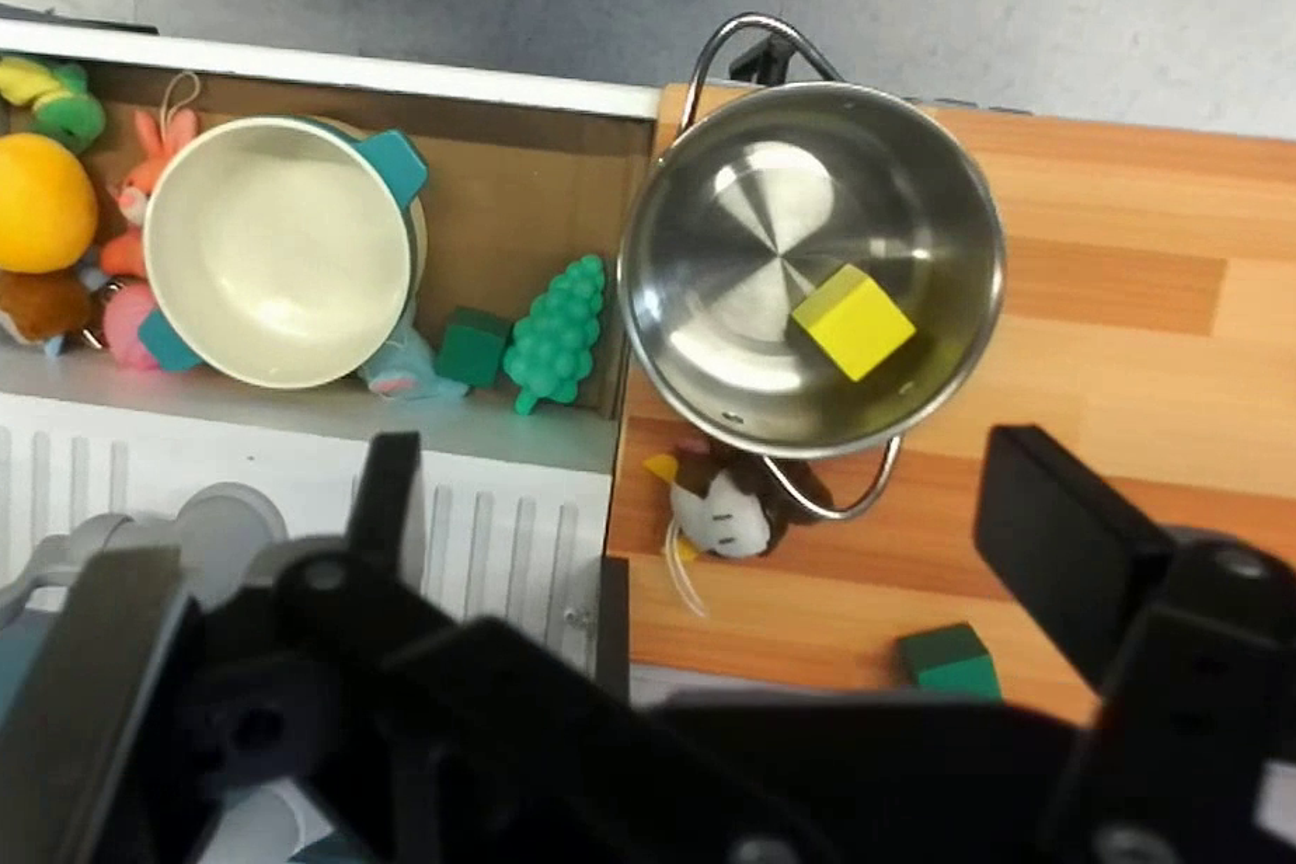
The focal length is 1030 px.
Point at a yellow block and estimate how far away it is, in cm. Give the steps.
Pixel: (850, 314)
Opposite edges: (822, 285), (885, 358)
Span in the image = sqrt((885 - 822)^2 + (358 - 285)^2) = 96 px
Real span: about 3.7 cm
Depth = focal length * real span / span in the image = 1030 * 3.7 / 96 = 39.7 cm
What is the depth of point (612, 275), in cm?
51.6
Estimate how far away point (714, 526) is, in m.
0.426
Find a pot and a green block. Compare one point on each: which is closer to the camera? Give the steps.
Pot: at (818, 178), depth: about 41.2 cm
Green block: at (476, 335), depth: about 50.7 cm
Comparison: 41.2 < 50.7
Closer: pot
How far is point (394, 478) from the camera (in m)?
0.137
